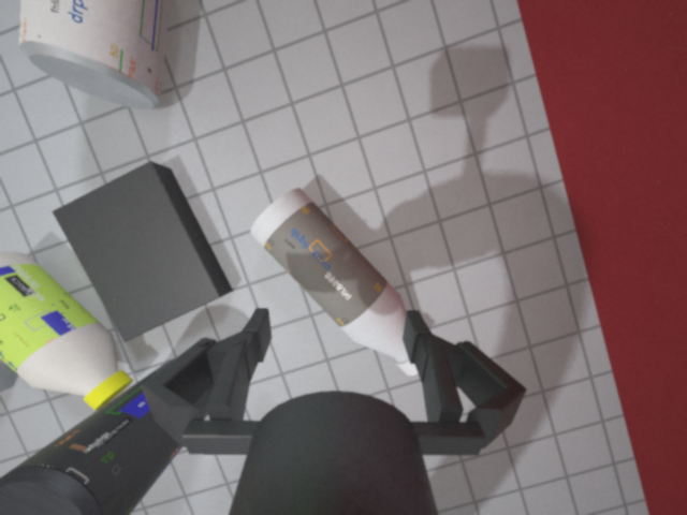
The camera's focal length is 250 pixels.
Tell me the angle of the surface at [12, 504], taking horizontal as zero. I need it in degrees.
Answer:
0
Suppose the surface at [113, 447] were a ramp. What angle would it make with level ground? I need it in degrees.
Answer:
90
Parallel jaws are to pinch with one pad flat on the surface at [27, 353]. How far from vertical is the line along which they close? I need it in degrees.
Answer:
16
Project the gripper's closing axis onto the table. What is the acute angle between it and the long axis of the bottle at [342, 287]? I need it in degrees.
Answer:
46
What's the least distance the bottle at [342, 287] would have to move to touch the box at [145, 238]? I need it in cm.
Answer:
5
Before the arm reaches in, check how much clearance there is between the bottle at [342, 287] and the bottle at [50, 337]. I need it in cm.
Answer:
17
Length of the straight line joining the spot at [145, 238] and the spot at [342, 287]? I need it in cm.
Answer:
17
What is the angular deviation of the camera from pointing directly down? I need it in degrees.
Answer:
5
